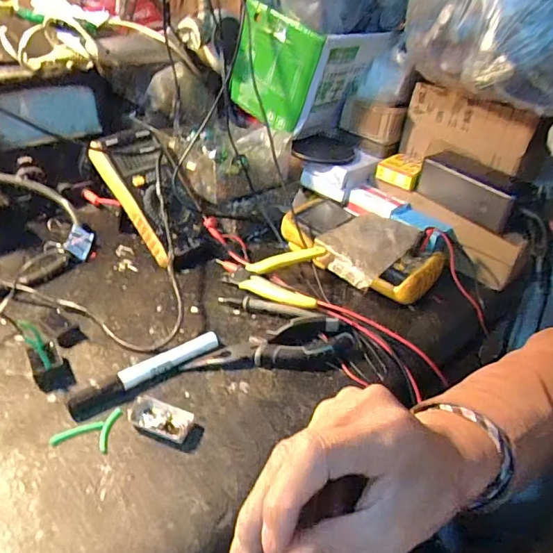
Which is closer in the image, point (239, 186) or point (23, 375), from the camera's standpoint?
point (23, 375)

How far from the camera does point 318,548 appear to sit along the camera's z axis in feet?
0.73

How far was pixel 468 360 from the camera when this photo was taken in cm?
54.3

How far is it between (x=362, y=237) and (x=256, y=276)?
5.36 inches

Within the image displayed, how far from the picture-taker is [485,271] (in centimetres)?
57.4

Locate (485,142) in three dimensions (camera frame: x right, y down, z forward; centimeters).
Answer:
(25.5, -16.3, 56.9)

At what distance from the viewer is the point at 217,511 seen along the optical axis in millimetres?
320

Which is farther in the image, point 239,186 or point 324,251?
point 239,186

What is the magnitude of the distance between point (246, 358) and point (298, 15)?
41.0cm

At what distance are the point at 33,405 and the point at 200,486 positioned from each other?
6.15 inches

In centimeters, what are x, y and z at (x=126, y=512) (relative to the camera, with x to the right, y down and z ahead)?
(-10.1, 15.9, 31.4)

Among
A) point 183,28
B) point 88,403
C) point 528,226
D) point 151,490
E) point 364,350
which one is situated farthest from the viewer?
point 183,28

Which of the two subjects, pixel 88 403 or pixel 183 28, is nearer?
pixel 88 403

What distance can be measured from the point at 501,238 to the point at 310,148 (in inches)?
10.90

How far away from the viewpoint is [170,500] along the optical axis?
0.32 meters

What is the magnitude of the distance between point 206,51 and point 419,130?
0.30 metres

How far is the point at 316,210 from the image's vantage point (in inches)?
23.93

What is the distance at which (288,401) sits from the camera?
403 millimetres

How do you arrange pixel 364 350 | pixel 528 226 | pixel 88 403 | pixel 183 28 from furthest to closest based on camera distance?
pixel 183 28 > pixel 528 226 > pixel 364 350 > pixel 88 403

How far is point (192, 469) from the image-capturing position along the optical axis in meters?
0.34

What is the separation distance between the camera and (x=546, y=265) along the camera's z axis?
20.30 inches

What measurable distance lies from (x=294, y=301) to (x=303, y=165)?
0.812 feet

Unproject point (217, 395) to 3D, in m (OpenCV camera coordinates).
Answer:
(-0.051, 0.103, 0.404)
